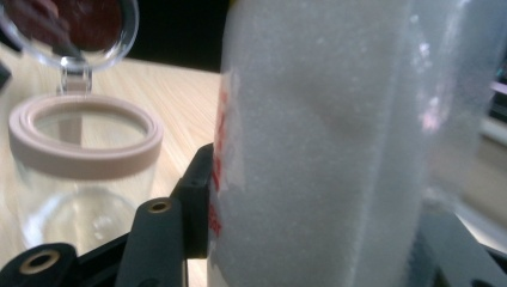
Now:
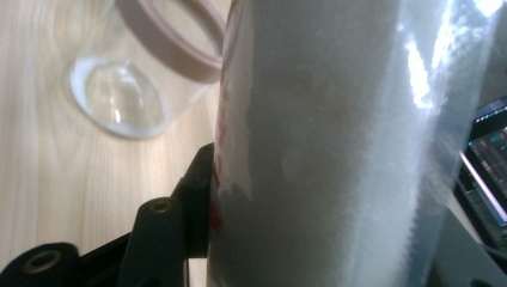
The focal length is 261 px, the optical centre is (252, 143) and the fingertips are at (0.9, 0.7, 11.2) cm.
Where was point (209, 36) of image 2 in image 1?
[139, 129]
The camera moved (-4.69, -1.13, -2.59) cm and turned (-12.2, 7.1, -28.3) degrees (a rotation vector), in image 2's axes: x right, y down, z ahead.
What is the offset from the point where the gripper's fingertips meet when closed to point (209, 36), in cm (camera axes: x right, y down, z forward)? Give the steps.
In image 1: (139, 129)
Lens distortion: small
Corrected for the turn = (139, 129) rotated by (12.2, -7.1, 28.3) degrees = (129, 3)
Disparity in x = 129 - 209 = -80 px
Pixels from centre = 129 - 252 = -123 px
Depth = (focal length * move right - pixels from centre * move ahead) / disparity = (261 * (-4.69) - (-123) * (-2.59)) / (-80) = (-1224.09 - 318.57) / (-80) = -1542.66 / (-80) = 19.3 cm
Right of the camera = (x - centre x) * depth / focal length = (209 - 252) * 19.3 / 261 = -3.2 cm
Down from the camera = (y - centre y) * depth / focal length = (36 - 143) * 19.3 / 261 = -7.9 cm
Offset = (right, down, depth) - fingertips = (-3.2, -7.9, 19.3) - (0.9, 0.7, 11.2) = (-4.1, -8.6, 8.1) cm
Between the fingers? no
